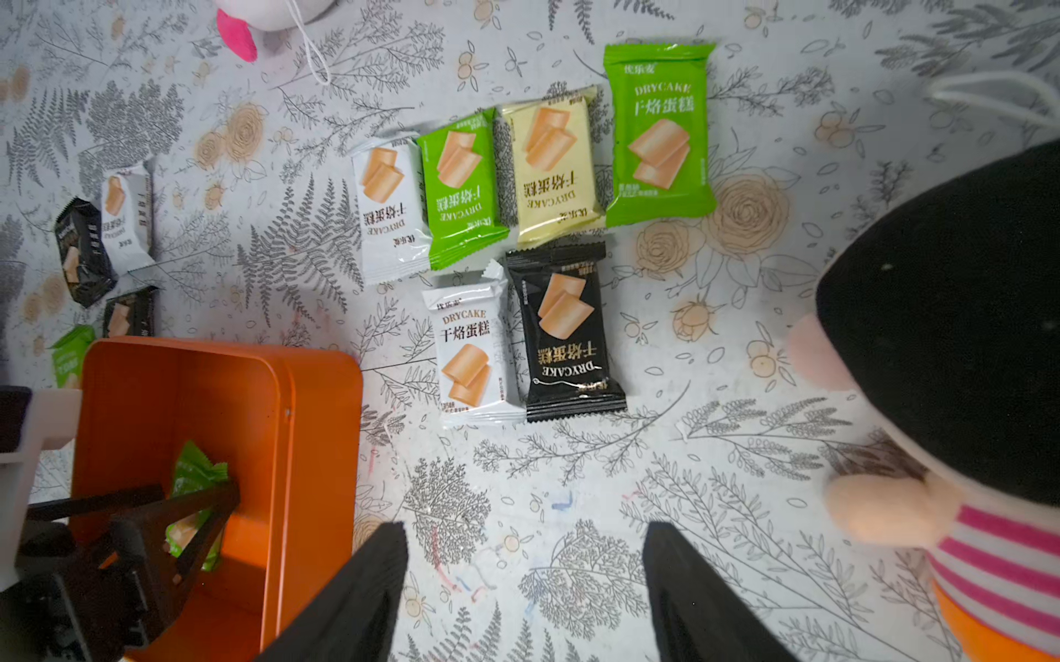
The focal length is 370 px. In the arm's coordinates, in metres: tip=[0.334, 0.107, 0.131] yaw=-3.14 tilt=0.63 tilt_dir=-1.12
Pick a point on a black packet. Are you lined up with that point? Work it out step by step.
Black packet: at (572, 384)
Where the gripper would land if lowered straight down: (589, 450)
Offset right in the image ≈ -0.007 m
Offset up in the image ≈ 0.034 m
Image right, in the arm's axes = (cos(yaw), sin(yaw)) = (cos(-3.14), sin(-3.14)) = (-1.000, -0.002)
Image up, in the arm's axes = (-sin(yaw), cos(yaw)) = (0.002, -1.000)
Move = offset right * image right + offset up * image up = -0.007 * (-1.000, -0.002) + 0.034 * (0.002, -1.000) = (0.007, -0.034) m
Target = tip + move = (0.334, 0.107) + (0.007, -0.034) = (0.341, 0.073) m
Length of the move = sqrt(0.007^2 + (-0.034)^2) = 0.035 m
Lined up (within 0.02 m)? 0.035 >= 0.02, so no
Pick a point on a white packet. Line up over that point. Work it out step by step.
White packet: at (388, 166)
Where the gripper would land if lowered straight down: (589, 450)
Offset right in the image ≈ -0.121 m
Offset up in the image ≈ 0.159 m
Image right, in the arm's axes = (cos(yaw), sin(yaw)) = (cos(-3.14), sin(-3.14)) = (-1.000, -0.002)
Image up, in the arm's axes = (-sin(yaw), cos(yaw)) = (0.002, -1.000)
Move = offset right * image right + offset up * image up = -0.121 * (-1.000, -0.002) + 0.159 * (0.002, -1.000) = (0.121, -0.159) m
Target = tip + move = (0.334, 0.107) + (0.121, -0.159) = (0.455, -0.052) m
Length of the move = sqrt(0.121^2 + (-0.159)^2) = 0.200 m
Lined up before the move (within 0.02 m)? 0.200 >= 0.02, so no
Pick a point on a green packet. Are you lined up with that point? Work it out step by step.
Green packet: at (657, 74)
Where the gripper would land if lowered straight down: (589, 450)
Offset right in the image ≈ 0.038 m
Offset up in the image ≈ 0.179 m
Image right, in the arm's axes = (cos(yaw), sin(yaw)) = (cos(-3.14), sin(-3.14)) = (-1.000, -0.002)
Image up, in the arm's axes = (-sin(yaw), cos(yaw)) = (0.002, -1.000)
Move = offset right * image right + offset up * image up = 0.038 * (-1.000, -0.002) + 0.179 * (0.002, -1.000) = (-0.038, -0.179) m
Target = tip + move = (0.334, 0.107) + (-0.038, -0.179) = (0.296, -0.072) m
Length of the move = sqrt((-0.038)^2 + (-0.179)^2) = 0.183 m
Lined up (within 0.02 m)? 0.183 >= 0.02, so no
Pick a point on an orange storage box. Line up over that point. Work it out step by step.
Orange storage box: at (300, 412)
Where the gripper would land if lowered straight down: (589, 450)
Offset right in the image ≈ -0.154 m
Offset up in the image ≈ 0.018 m
Image right, in the arm's axes = (cos(yaw), sin(yaw)) = (cos(-3.14), sin(-3.14)) = (-1.000, -0.002)
Image up, in the arm's axes = (-sin(yaw), cos(yaw)) = (0.002, -1.000)
Move = offset right * image right + offset up * image up = -0.154 * (-1.000, -0.002) + 0.018 * (0.002, -1.000) = (0.154, -0.018) m
Target = tip + move = (0.334, 0.107) + (0.154, -0.018) = (0.488, 0.089) m
Length of the move = sqrt(0.154^2 + (-0.018)^2) = 0.155 m
Lined up before the move (within 0.02 m)? 0.155 >= 0.02, so no
